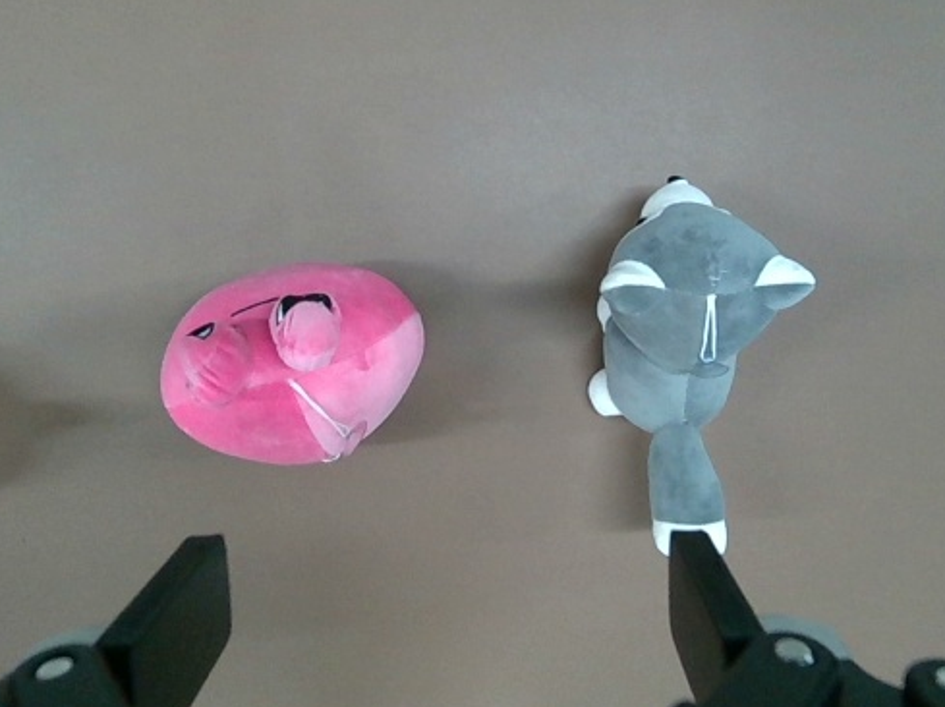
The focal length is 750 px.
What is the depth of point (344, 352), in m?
0.490
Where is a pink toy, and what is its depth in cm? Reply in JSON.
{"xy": [294, 364], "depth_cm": 44.6}
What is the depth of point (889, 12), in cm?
62.0
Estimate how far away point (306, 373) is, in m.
0.477
